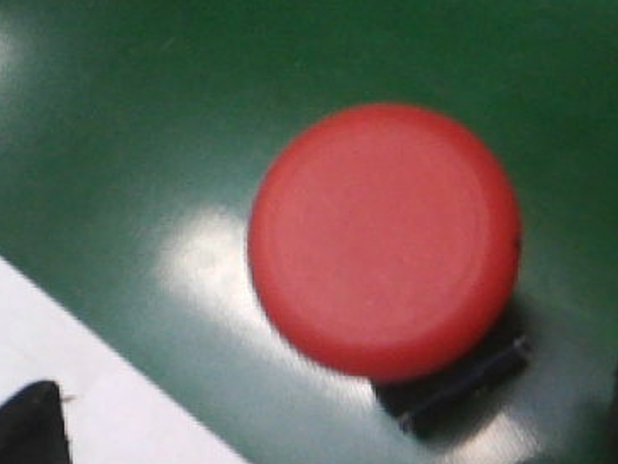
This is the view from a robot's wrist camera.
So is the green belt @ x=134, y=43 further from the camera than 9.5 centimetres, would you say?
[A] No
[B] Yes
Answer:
B
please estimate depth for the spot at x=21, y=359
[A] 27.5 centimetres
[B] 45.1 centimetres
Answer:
A
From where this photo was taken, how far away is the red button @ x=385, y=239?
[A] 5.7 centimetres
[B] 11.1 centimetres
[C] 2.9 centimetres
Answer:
B
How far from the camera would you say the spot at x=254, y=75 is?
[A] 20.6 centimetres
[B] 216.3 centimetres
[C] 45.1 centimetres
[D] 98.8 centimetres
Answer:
A
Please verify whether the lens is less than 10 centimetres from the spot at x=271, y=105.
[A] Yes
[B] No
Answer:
B
